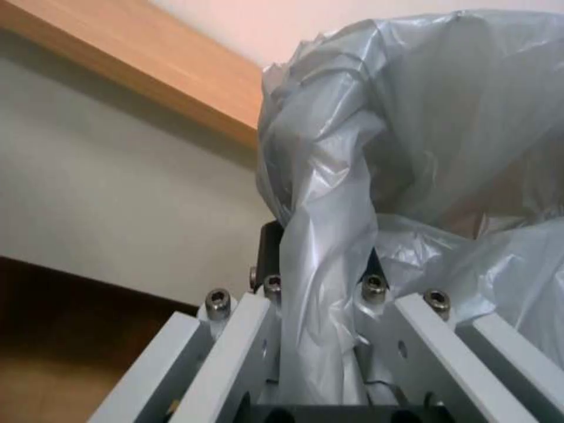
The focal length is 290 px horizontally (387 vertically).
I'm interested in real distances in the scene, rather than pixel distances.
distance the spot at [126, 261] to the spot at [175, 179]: 7 centimeters
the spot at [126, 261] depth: 25 centimeters
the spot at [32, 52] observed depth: 18 centimeters
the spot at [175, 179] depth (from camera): 23 centimeters
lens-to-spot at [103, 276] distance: 25 centimeters
